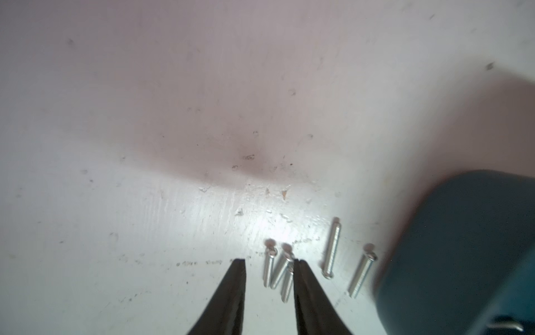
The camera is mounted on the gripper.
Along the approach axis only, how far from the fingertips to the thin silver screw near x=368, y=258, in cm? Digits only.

4.0

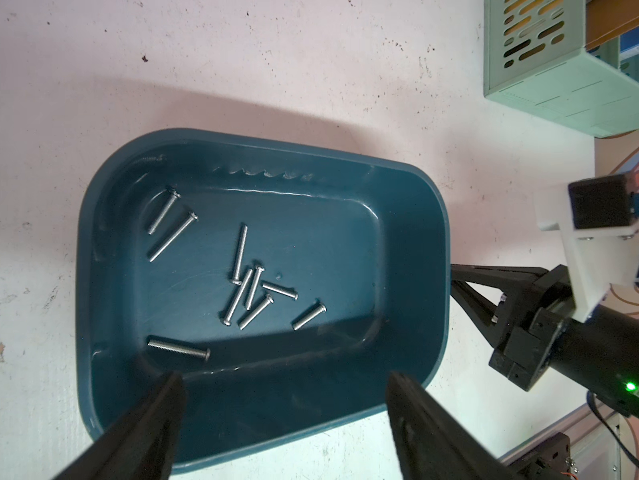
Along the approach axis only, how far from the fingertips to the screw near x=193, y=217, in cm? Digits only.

11.7

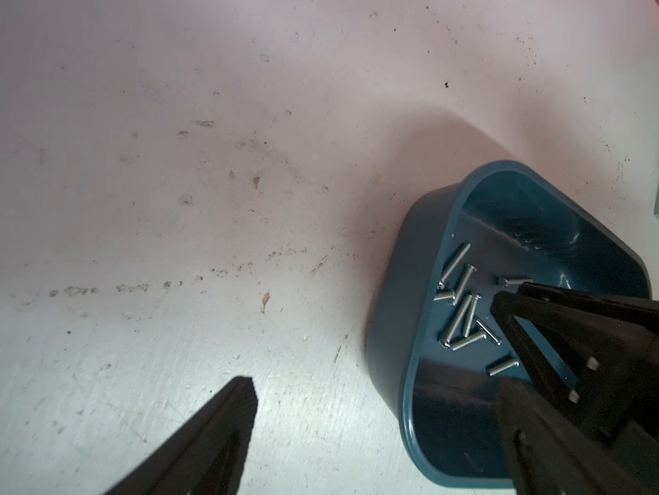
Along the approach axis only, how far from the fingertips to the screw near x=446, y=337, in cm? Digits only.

10.1

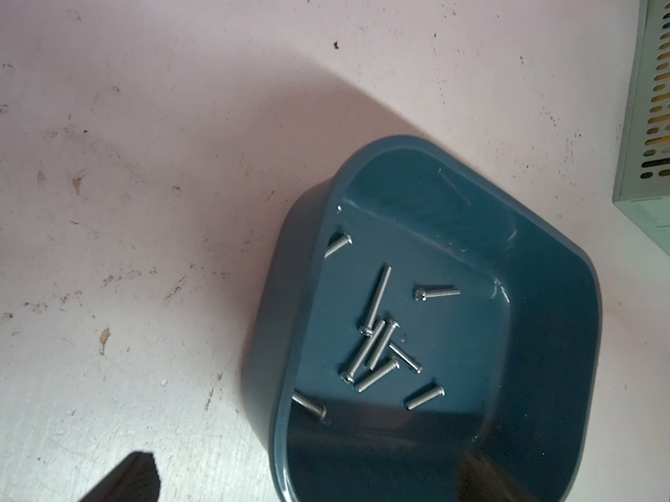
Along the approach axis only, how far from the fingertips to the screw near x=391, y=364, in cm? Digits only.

12.1

